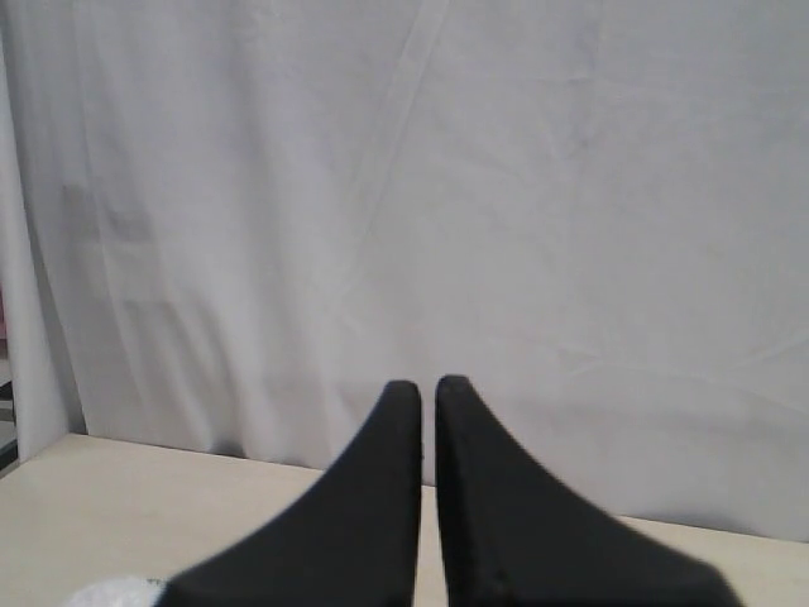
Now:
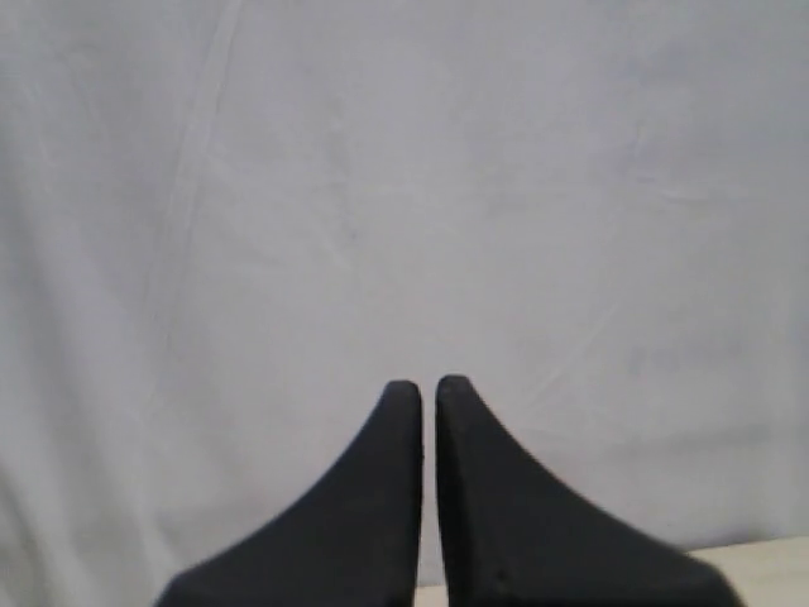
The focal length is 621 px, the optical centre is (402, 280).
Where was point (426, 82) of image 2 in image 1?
out of view
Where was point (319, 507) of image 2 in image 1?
on the gripper
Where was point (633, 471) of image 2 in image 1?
out of view
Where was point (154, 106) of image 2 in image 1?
out of view
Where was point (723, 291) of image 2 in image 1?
out of view
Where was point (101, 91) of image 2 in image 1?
out of view
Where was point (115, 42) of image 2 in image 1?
out of view
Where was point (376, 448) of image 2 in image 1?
on the gripper
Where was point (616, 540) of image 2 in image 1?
on the gripper
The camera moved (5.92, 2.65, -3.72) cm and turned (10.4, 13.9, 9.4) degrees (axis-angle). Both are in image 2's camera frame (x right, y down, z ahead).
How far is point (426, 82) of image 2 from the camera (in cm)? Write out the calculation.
Same point in image 1: out of view, so can't triangulate
Depth ~ 47.1 cm
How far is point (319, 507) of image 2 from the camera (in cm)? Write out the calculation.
Same point in image 1: it moves with the camera, so can't triangulate
Depth ~ 7.3 cm
